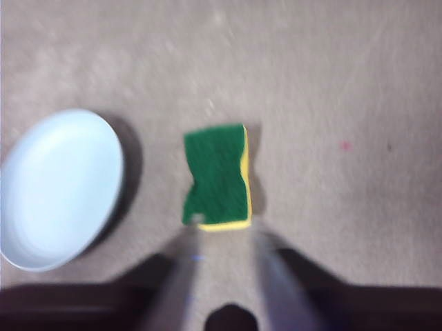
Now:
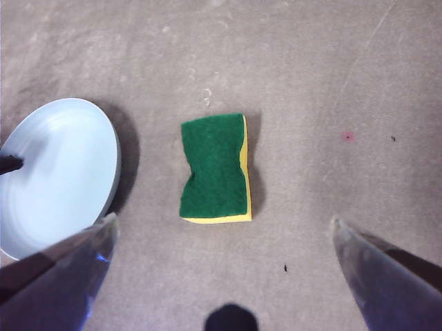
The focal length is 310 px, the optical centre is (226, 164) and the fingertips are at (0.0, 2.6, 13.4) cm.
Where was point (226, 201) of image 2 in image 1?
[227, 208]
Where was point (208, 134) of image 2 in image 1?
[210, 145]
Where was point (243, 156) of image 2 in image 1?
[244, 166]
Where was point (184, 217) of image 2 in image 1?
[186, 224]
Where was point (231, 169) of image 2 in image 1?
[232, 178]
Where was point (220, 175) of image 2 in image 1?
[221, 184]
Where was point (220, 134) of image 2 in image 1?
[222, 145]
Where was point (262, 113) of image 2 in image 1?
[262, 123]
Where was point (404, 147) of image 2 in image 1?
[400, 155]
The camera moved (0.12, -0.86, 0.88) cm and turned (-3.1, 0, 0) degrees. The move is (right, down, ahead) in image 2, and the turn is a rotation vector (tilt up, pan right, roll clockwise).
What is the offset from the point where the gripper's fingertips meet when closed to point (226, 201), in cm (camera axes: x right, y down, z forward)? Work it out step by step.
In image 1: (227, 208)
Lens distortion: small
Corrected for the turn = (227, 208) rotated by (3.1, 0, 0) degrees = (227, 191)
Disparity in y = 191 - 201 = -10 px
Pixels from centre = 191 - 164 = 27 px
Depth = (focal length * move down - pixels from centre * move ahead) / disparity = (310 * (-0.86) - 27 * 0.88) / (-10) = (-266.6 - 23.76) / (-10) = -290.36 / (-10) = 29.0 cm
Right of the camera = (x - centre x) * depth / focal length = (226 - 226) * 29.0 / 310 = 0.0 cm
Down from the camera = (y - centre y) * depth / focal length = (201 - 164) * 29.0 / 310 = 3.5 cm
From the fingertips = (right, down, depth) - fingertips = (0.0, 3.5, 29.0) - (0.0, 2.6, 13.4) = (0.0, 0.9, 15.6) cm
Between the fingers? no
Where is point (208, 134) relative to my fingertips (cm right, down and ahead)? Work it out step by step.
In image 1: (210, 145)
Lens distortion: small
Corrected for the turn = (210, 145) rotated by (3.1, 0, 0) degrees = (210, 128)
Disparity in y = 128 - 134 = -6 px, too small to triangulate
Depth by eye ≈ 30.5 cm
Right of the camera = (x - centre x) * depth / focal length = (208 - 226) * 30.5 / 310 = -1.8 cm
Down from the camera = (y - centre y) * depth / focal length = (134 - 164) * 30.5 / 310 = -3.0 cm
From the fingertips = (right, down, depth) - fingertips = (-1.8, -3.0, 30.5) - (0.0, 2.6, 13.4) = (-1.8, -5.6, 17.1) cm
Between the fingers? no
